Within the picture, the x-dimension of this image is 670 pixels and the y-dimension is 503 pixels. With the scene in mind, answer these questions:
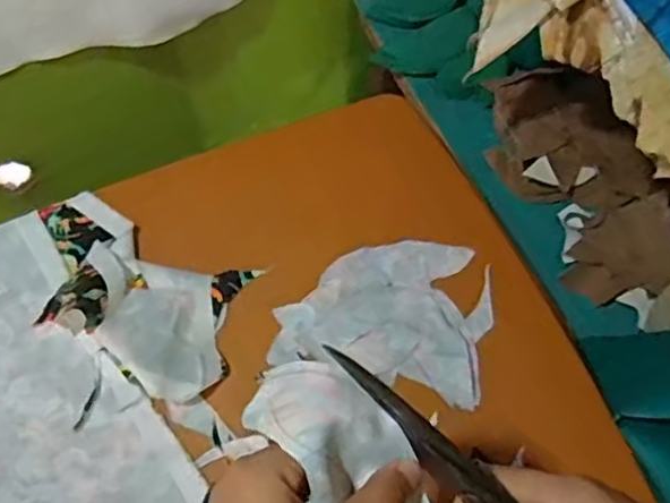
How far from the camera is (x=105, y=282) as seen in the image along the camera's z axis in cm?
57.3

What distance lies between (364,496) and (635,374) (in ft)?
1.501

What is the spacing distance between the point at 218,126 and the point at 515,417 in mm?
684

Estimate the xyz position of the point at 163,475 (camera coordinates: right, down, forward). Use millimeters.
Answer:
(-132, 172, 536)

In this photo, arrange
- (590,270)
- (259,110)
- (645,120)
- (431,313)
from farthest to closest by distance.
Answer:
(259,110)
(590,270)
(431,313)
(645,120)

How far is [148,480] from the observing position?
0.534 metres

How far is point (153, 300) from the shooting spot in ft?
1.901

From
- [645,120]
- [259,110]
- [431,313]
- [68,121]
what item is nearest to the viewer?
[645,120]

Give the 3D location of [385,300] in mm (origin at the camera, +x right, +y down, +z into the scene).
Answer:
(42, 41, 593)

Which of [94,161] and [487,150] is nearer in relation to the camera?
[487,150]

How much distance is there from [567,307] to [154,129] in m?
0.628

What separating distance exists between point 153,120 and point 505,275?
60.6cm

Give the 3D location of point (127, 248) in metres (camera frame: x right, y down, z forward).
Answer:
(-0.181, -0.002, 0.608)

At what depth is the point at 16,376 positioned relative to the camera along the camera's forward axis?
0.570 m

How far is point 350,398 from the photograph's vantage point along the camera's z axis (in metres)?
0.287

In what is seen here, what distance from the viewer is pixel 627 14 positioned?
48.9cm

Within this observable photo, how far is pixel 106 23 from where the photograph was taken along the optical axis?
77.6 centimetres

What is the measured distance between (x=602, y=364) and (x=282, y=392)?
1.527ft

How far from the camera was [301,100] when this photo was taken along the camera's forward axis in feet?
3.512

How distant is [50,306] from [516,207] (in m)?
0.463

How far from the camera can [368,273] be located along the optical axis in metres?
0.603

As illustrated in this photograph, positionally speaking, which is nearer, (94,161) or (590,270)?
(590,270)

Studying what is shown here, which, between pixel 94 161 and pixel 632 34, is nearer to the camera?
pixel 632 34
